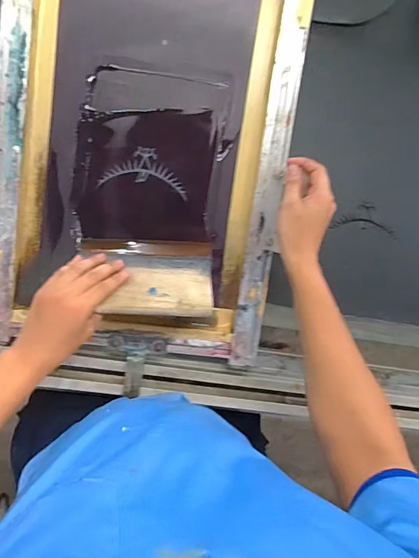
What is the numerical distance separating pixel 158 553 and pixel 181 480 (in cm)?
7.9

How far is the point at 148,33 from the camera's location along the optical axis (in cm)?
52.6

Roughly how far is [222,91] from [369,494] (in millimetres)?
501

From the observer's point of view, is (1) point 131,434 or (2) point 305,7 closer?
(1) point 131,434

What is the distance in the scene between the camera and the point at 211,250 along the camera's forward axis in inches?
22.94

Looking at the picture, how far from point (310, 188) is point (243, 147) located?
12.1 cm

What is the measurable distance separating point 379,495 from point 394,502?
0.041ft

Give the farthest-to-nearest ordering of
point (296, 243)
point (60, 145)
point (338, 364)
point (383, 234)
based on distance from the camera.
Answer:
point (383, 234)
point (60, 145)
point (296, 243)
point (338, 364)

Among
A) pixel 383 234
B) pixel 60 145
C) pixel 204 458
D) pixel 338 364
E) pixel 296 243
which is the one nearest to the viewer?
pixel 204 458

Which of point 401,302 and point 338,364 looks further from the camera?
point 401,302

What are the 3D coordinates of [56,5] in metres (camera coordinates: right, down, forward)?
(-0.202, -0.361, 0.504)

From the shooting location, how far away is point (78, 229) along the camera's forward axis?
1.867ft

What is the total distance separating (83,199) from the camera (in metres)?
0.563

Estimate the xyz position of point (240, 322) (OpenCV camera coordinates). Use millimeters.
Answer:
(45, 64, 599)

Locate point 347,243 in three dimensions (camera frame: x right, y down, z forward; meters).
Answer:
(0.239, -0.063, 0.700)

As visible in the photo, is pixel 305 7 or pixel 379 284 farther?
pixel 379 284

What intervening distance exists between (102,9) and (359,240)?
0.523 metres

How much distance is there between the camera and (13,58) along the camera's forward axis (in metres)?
0.492

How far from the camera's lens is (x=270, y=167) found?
1.829 ft

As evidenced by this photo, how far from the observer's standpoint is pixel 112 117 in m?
0.545

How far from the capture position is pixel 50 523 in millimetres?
252

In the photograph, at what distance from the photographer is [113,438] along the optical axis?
0.378 meters

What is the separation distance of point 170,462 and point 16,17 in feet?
1.790
